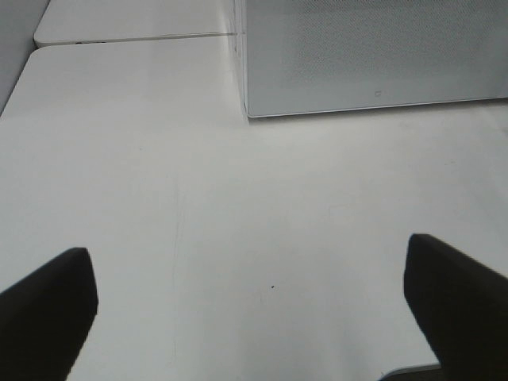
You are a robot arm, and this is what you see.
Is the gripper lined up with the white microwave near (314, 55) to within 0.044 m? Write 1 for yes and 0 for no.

0

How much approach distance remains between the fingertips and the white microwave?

0.385 m forward.

